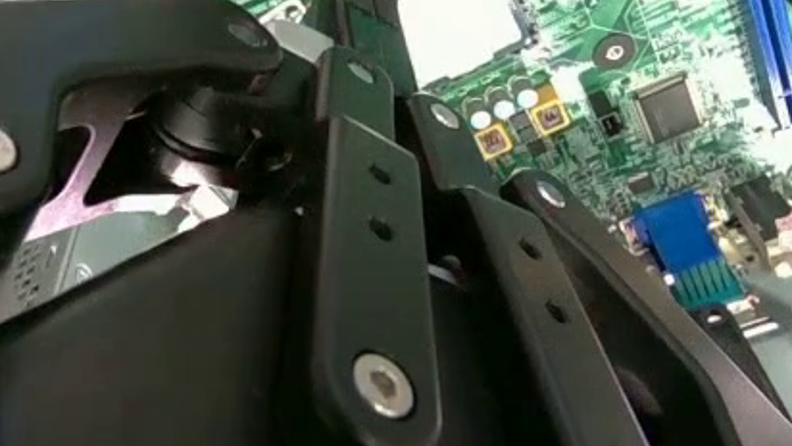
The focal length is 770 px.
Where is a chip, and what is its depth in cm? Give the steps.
Pixel: (668, 102)
Endpoints: (643, 119), (693, 99)
Size in pixels = √((693 − 643)² + (119 − 99)²) = 54 px
Physical size ≈ 1.5 cm
Depth = focal length × physical size ÷ size in pixels = 770 × 1.5 ÷ 54 = 21.4 cm
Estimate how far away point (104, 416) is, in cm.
6.1
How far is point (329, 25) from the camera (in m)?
0.154
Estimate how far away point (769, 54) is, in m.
0.209
